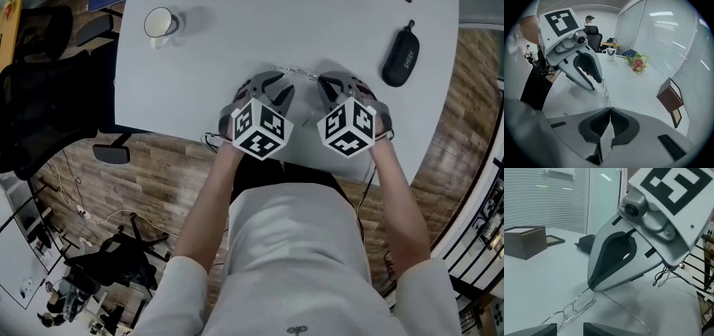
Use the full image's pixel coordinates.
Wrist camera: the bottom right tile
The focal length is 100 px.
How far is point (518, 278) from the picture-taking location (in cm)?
17.4

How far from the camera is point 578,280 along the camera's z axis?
0.22m

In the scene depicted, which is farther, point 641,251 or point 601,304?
point 601,304

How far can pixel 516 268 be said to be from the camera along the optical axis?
0.669ft

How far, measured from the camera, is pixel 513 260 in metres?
0.24

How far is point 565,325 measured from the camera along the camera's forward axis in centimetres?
11.4

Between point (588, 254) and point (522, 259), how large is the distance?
9.63 inches

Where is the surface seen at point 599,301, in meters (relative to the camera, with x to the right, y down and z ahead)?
(-0.014, 0.095, 0.182)

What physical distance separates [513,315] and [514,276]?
0.13 metres

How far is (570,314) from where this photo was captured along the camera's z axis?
135mm

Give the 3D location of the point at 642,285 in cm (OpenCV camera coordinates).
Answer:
(9.3, 8.3, 26.6)

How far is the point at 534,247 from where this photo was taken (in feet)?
0.95

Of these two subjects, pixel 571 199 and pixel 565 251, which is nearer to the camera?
pixel 565 251

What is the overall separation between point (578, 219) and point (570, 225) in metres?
0.14

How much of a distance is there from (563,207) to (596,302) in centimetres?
98.8

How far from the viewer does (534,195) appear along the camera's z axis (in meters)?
0.61

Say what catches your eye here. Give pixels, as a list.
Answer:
- glasses (569,311)

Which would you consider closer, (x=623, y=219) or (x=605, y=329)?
(x=605, y=329)
